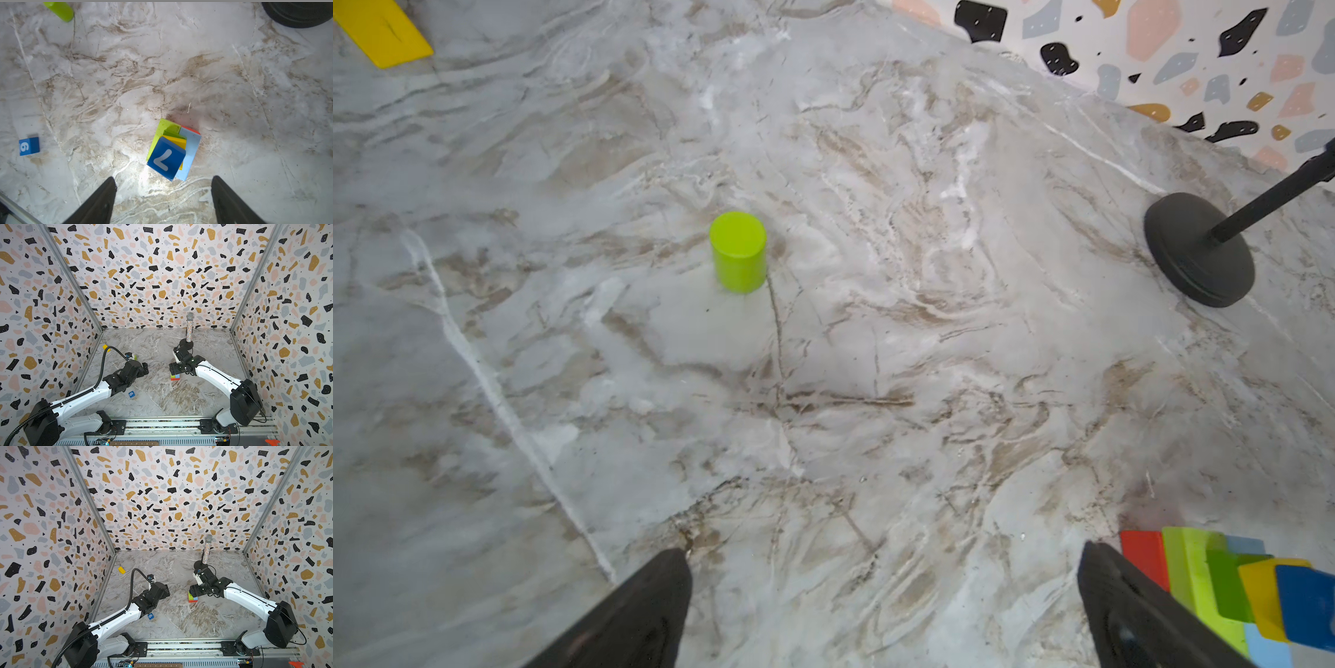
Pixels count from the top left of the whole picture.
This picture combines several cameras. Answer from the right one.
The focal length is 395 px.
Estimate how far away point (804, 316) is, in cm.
25.2
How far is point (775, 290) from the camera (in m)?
0.253
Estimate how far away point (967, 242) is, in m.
0.311
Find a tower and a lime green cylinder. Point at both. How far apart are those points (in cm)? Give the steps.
Tower: pixel (1232, 592), depth ~ 20.1 cm
Lime green cylinder: pixel (737, 253), depth ~ 21.3 cm
Difference across the image ~ 30.4 cm
Depth difference = 21.3 - 20.1 = 1.2 cm
Total distance = sqrt(difference across the image**2 + depth difference**2) = sqrt(30.4**2 + 1.2**2) = 30.4 cm
